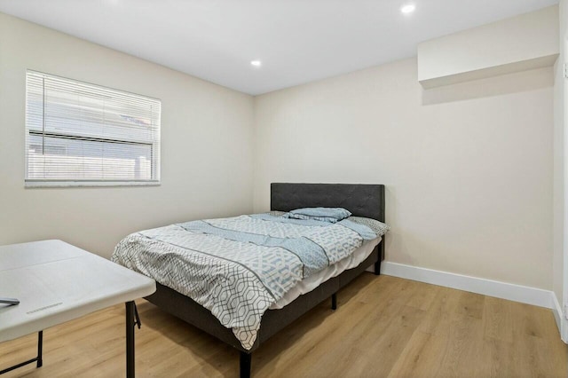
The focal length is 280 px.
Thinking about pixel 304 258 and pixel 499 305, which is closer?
pixel 304 258

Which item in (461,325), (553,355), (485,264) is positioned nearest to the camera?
(553,355)

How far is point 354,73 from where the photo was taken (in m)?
3.67

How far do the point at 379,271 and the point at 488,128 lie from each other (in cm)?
196

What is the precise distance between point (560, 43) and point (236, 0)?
261cm

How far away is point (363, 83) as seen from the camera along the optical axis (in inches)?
141

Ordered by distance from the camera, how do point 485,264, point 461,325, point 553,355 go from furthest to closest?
point 485,264 → point 461,325 → point 553,355

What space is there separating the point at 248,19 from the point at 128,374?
2652 millimetres

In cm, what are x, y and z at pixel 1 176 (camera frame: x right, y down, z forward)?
(-241, -11, 239)

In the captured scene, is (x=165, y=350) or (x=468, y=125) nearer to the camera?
(x=165, y=350)

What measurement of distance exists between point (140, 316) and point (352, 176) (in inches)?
110

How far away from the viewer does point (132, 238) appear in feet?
7.93

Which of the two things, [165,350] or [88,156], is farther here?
[88,156]

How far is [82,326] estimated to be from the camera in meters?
2.21

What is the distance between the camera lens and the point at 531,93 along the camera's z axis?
2.59 metres

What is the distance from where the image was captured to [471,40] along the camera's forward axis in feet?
8.61

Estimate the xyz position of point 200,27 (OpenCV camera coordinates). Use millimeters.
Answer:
(-780, -1506, 2609)

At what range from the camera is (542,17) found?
7.65 ft

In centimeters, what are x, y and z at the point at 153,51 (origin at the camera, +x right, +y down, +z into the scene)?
(-144, -152, 309)

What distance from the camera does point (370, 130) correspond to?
3543 mm

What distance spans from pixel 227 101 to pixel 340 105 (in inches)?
68.4

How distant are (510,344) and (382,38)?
2800mm

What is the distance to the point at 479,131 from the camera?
2846 millimetres
